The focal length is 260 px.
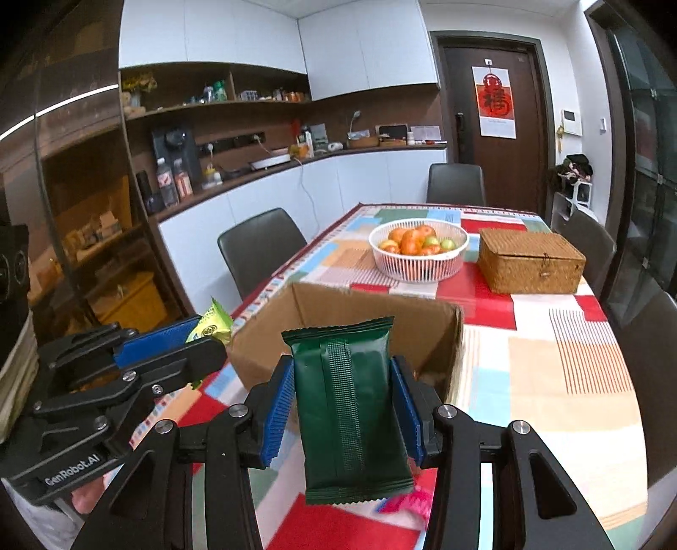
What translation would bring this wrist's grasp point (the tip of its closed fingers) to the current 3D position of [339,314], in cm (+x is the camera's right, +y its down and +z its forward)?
(-0.4, -0.5, 22.2)

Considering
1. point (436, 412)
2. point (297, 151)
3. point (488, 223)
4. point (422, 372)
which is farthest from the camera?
point (297, 151)

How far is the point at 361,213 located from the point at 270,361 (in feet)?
3.031

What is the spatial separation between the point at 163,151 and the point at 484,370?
1.595m

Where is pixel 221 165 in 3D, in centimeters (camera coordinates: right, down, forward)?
(-79.6, -82.6, 143.6)

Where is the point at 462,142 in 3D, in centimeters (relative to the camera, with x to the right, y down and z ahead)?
(105.6, -131.0, 184.4)

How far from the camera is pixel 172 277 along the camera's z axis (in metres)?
0.956

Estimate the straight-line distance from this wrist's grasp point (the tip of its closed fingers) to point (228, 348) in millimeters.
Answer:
179

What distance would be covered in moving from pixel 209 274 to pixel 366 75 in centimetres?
175.4

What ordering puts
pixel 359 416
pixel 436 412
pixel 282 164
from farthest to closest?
1. pixel 282 164
2. pixel 359 416
3. pixel 436 412

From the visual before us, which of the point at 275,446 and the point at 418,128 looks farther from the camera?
the point at 418,128

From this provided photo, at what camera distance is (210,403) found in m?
0.371

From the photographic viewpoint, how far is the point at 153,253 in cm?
92.3

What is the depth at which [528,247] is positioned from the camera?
459mm

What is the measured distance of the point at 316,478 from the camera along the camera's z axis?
9.2cm

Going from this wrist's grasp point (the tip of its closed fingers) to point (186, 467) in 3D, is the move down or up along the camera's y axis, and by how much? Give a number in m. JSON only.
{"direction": "down", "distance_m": 0.018}

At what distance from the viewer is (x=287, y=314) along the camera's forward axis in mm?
362

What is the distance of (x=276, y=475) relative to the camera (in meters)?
0.265

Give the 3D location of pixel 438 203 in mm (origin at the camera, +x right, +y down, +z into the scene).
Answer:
(617, -565, 1523)

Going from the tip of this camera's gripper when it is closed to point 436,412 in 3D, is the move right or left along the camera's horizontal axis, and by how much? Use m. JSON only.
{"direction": "right", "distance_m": 0.028}

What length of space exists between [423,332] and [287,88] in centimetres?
242.5

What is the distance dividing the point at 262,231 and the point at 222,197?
0.323m

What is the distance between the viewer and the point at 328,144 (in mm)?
2052

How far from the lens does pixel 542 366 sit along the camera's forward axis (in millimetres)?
321

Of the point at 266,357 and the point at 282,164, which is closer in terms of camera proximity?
the point at 266,357

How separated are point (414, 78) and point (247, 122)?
1252 mm
